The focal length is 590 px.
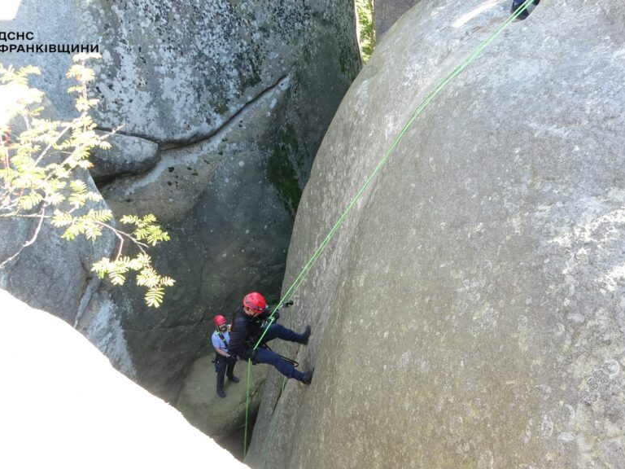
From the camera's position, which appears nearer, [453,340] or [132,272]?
[453,340]

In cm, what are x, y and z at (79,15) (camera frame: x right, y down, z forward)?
(-281, -264, 720)

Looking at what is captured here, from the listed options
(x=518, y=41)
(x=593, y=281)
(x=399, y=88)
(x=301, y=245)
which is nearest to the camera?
(x=593, y=281)

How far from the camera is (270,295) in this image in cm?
895

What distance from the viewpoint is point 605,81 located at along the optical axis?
3439mm

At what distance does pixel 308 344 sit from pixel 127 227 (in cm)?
304

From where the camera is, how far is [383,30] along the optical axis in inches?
508

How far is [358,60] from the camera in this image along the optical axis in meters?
9.97

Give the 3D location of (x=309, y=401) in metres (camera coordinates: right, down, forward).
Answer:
(-0.02, 1.48, 5.21)

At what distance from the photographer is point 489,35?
16.3ft

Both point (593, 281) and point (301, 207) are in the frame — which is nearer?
point (593, 281)

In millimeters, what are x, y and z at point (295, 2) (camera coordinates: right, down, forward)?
(-242, -3413, 8619)

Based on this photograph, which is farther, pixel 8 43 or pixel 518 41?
pixel 8 43

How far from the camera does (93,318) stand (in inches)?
275

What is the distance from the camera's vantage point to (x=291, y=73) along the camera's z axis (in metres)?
8.71

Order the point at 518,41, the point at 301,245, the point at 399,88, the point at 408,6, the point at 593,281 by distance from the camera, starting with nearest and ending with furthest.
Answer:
1. the point at 593,281
2. the point at 518,41
3. the point at 399,88
4. the point at 301,245
5. the point at 408,6

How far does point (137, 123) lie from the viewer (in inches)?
299

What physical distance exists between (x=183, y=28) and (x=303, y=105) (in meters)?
2.10

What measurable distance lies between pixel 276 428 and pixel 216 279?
287 centimetres

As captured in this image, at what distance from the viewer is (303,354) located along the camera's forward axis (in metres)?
6.01

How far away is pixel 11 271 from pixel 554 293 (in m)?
4.88

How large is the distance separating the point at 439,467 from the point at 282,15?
22.9 ft

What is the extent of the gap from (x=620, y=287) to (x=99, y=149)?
6.14 metres
